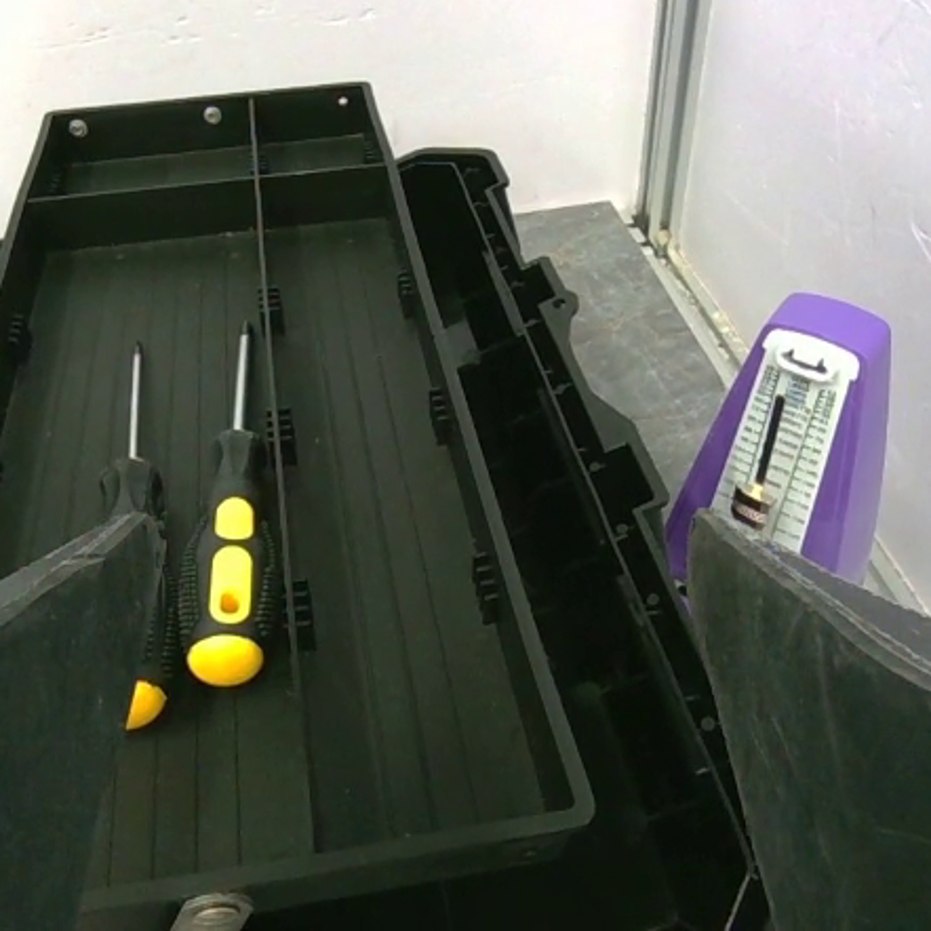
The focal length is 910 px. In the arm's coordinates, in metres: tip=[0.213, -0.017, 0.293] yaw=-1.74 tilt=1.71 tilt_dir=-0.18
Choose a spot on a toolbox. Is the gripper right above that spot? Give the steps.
Toolbox: pixel (479, 689)
Spot straight below the gripper: (455, 790)
Offset right in the image ≈ 0.007 m
Offset up in the image ≈ 0.026 m
Image right, in the arm's axes = (cos(yaw), sin(yaw)) = (cos(-1.74), sin(-1.74)) = (-0.168, -0.986)
Image up, in the arm's axes = (-sin(yaw), cos(yaw)) = (0.986, -0.168)
Move = offset right × image right + offset up × image up = 0.007 × (-0.168, -0.986) + 0.026 × (0.986, -0.168) = (0.024, -0.011) m
Goal = tip + move = (0.213, -0.017) + (0.024, -0.011) = (0.237, -0.028) m
Length of the move = √(0.024² + (-0.011)²) = 0.026 m
Lined up (within 0.02 m)? 0.026 ≥ 0.02, so no
